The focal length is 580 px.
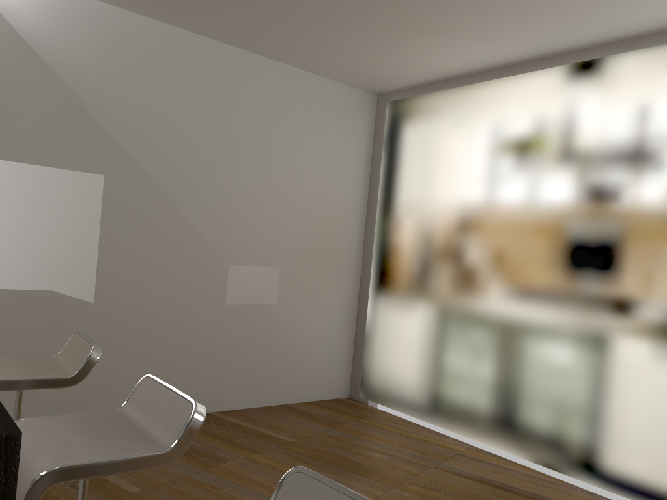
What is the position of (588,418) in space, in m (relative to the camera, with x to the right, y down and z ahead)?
(1.55, 1.02, 3.50)

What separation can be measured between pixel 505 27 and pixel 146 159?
247cm

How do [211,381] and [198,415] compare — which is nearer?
[198,415]

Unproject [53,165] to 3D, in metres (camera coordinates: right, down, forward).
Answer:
(-1.74, -0.53, 3.58)

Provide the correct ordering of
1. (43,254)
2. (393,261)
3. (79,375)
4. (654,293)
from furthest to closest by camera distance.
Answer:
(393,261), (43,254), (654,293), (79,375)

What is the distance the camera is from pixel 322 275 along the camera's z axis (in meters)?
4.96

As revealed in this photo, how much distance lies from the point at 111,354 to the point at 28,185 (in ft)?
3.95

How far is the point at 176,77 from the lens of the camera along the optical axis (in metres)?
4.05

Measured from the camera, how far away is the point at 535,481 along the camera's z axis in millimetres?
3559

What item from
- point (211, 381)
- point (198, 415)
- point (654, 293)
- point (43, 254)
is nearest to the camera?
point (198, 415)

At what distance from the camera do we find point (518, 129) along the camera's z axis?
404cm

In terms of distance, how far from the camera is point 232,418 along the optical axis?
4.26 m

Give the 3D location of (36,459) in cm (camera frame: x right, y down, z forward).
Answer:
(-70, 49, 136)

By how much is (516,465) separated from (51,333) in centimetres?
313

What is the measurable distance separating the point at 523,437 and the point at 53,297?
3.17m

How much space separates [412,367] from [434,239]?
3.43 feet

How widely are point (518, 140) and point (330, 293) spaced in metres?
2.00

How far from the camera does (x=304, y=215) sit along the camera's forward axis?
4805 mm

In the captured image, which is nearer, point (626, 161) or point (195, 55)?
point (626, 161)

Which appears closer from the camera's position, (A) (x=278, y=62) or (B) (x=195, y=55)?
(B) (x=195, y=55)

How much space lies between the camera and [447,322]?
14.4ft

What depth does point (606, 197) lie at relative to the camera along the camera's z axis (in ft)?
11.6

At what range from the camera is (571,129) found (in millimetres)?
3734
